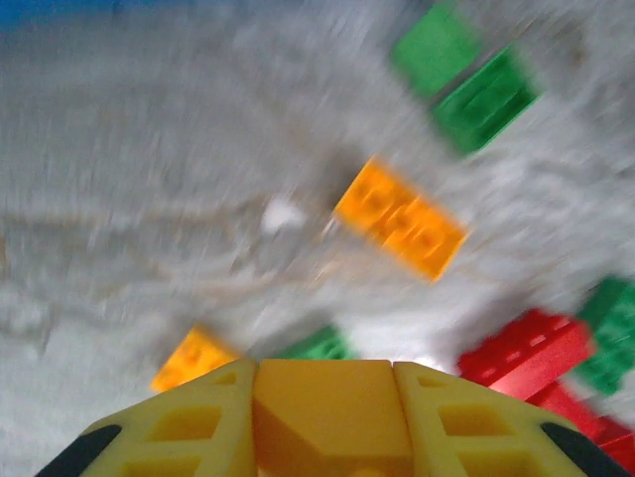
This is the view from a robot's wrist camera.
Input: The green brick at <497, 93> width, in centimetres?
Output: 3.1 cm
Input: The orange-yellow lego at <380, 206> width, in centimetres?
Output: 3.2 cm
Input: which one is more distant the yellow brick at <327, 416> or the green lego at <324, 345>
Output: the green lego
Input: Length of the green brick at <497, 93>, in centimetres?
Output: 4.9 cm
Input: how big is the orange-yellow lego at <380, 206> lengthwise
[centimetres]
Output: 6.3 cm
